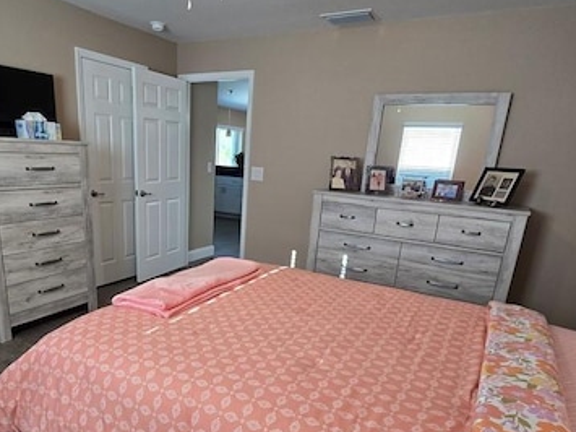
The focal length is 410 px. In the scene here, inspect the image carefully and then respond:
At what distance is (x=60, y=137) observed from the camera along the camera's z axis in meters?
3.09

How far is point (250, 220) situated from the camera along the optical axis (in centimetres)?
419

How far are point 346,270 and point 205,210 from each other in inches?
90.5

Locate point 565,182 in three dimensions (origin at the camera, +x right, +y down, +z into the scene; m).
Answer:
(1.90, -0.18, 3.24)

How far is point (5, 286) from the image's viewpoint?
95.3 inches

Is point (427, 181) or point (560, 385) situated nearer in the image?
point (560, 385)

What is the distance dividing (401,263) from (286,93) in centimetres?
189

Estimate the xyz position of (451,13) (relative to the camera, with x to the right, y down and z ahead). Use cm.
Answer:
(112, -139, 341)

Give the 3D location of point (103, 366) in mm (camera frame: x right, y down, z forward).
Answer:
(-598, 484, 1168)

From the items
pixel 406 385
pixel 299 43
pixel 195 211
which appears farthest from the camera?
pixel 195 211

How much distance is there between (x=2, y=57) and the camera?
2810 mm

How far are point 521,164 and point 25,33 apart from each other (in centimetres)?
373

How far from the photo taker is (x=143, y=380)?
111 cm

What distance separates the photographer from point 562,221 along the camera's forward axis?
3.25 m

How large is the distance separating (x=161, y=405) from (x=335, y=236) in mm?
2367

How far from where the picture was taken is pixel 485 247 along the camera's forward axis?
9.62 feet

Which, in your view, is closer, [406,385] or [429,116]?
[406,385]

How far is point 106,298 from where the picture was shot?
3409mm

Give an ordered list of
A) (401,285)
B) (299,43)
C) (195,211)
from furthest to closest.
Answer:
1. (195,211)
2. (299,43)
3. (401,285)

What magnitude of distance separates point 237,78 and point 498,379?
365 centimetres

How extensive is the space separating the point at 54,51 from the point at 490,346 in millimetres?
3490

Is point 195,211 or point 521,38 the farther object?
point 195,211

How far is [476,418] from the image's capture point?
1039 mm
